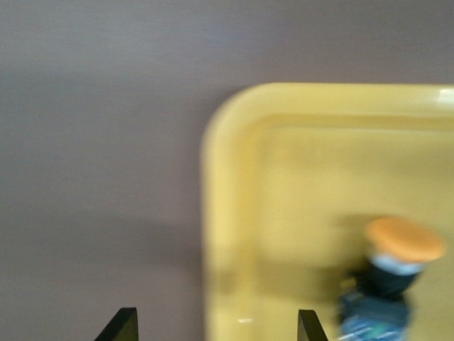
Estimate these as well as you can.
To center on the orange-capped button seen at 385,285, the arm must translate right.
To be level with the orange-capped button seen at 385,285, the gripper must still advance 1 in.
